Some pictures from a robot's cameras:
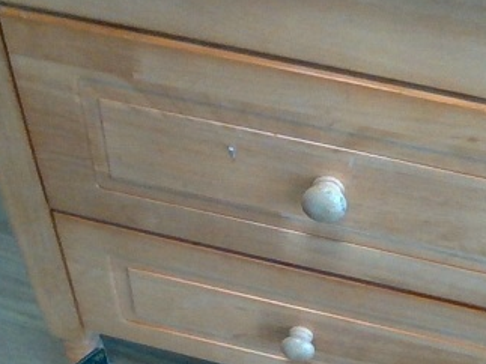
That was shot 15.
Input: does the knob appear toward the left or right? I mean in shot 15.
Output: right
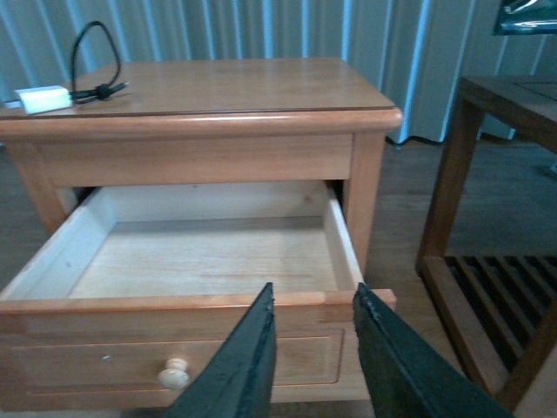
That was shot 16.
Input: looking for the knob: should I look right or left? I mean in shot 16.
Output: left
